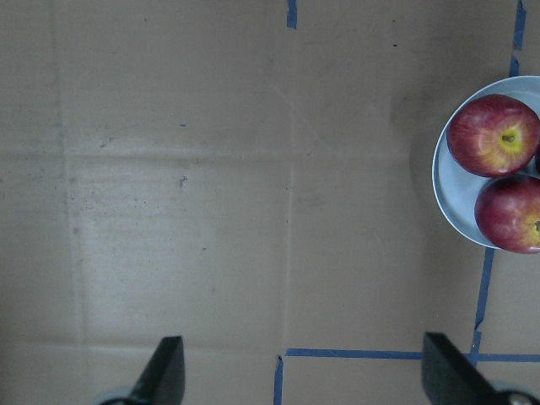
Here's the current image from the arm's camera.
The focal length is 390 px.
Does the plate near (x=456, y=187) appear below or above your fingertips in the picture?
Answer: In the picture, the plate near (x=456, y=187) is above the fingertips.
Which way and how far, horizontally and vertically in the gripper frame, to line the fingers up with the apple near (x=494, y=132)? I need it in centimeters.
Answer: Move the gripper 18.9 cm to the right and 10.1 cm up.
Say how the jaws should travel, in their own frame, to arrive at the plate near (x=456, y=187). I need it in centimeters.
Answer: Using the gripper's own axes, the move from the fingertips to the plate near (x=456, y=187) is 18.8 cm to the right, 4.7 cm up and 27.6 cm forward.
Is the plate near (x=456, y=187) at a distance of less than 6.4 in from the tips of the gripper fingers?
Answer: no
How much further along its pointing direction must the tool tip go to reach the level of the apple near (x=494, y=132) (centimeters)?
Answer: 20.9 cm more.
